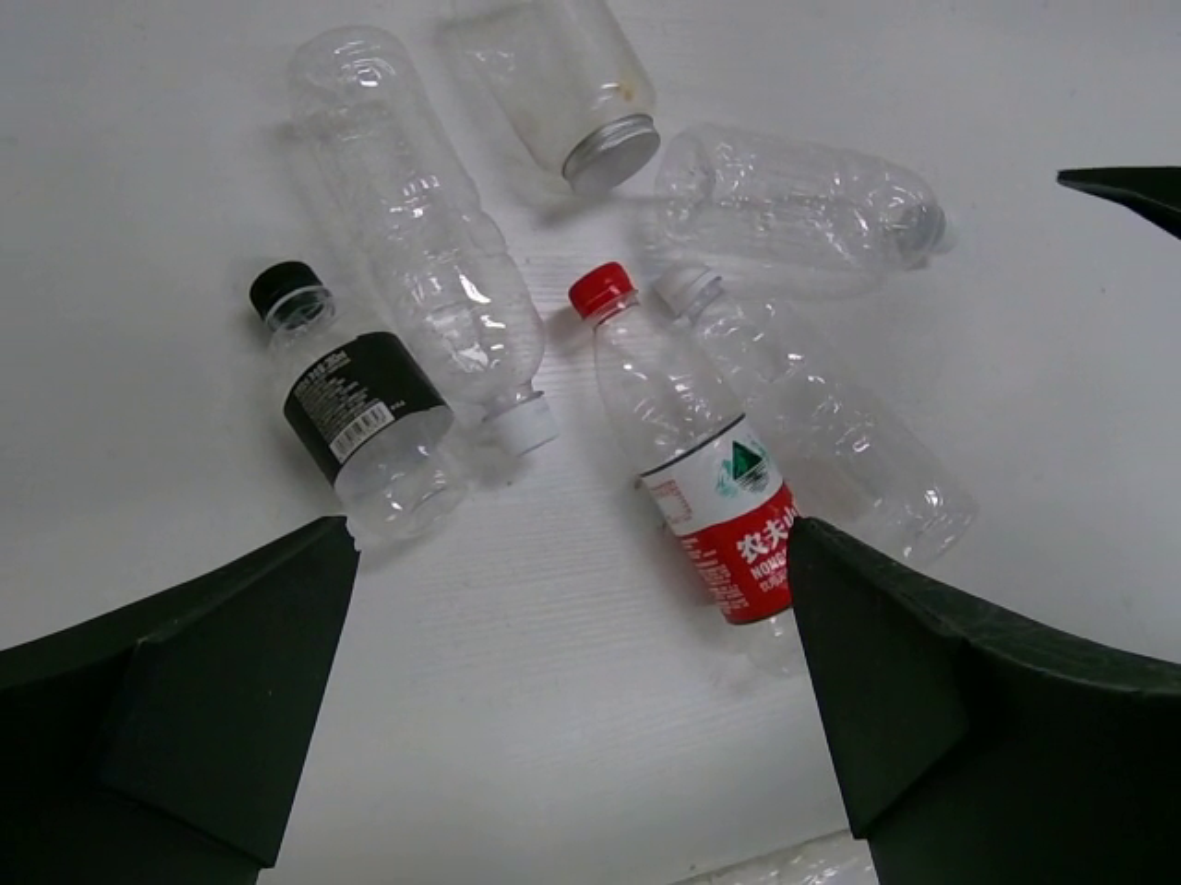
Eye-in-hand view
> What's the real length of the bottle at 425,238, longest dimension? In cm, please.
21.3cm
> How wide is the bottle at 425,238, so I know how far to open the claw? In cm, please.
6.2cm
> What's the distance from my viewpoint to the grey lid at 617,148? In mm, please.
363mm
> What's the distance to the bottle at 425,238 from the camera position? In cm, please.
33.7cm
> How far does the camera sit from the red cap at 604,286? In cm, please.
35.9cm
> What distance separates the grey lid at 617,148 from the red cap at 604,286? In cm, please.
7.1cm
